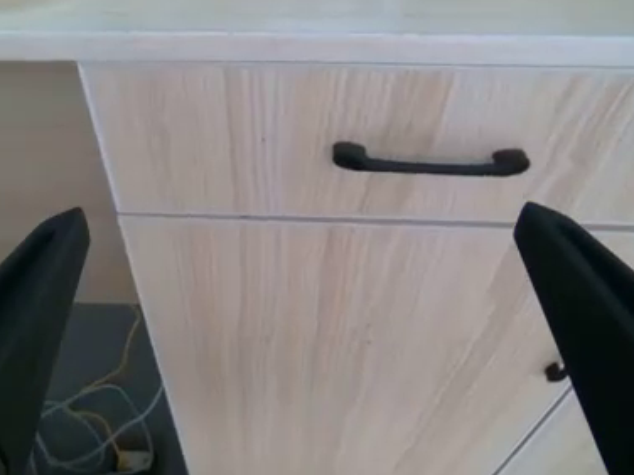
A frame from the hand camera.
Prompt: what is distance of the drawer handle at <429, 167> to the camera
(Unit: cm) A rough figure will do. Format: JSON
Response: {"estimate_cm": 38}

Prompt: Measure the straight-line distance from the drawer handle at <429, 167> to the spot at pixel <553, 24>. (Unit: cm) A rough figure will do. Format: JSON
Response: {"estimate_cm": 11}

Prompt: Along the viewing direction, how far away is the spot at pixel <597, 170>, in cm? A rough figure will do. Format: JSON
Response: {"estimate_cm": 41}

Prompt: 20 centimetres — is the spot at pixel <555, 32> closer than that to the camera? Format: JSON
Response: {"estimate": false}

